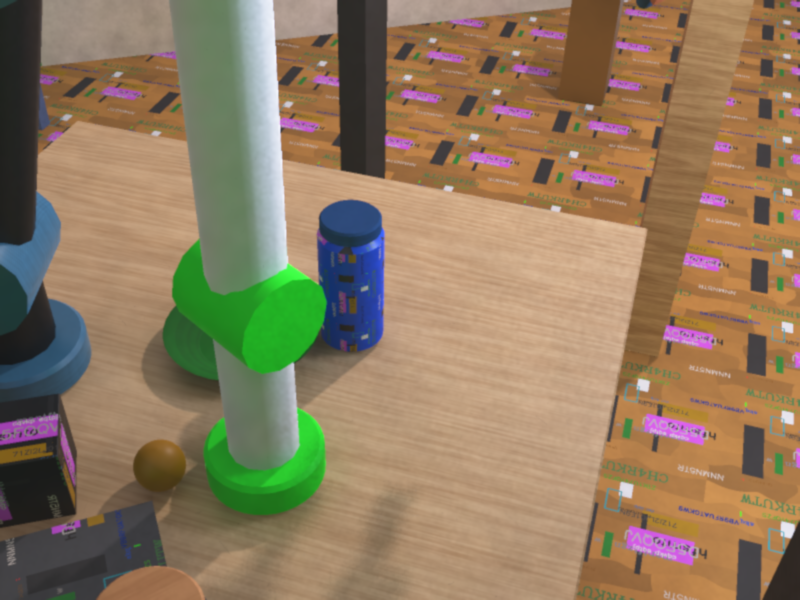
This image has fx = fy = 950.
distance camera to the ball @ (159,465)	766 mm
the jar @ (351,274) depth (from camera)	858 mm
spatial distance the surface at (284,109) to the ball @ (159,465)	2276 mm
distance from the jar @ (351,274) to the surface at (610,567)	1049 mm
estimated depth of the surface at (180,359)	887 mm
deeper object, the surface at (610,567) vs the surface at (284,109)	the surface at (284,109)
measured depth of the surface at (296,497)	772 mm
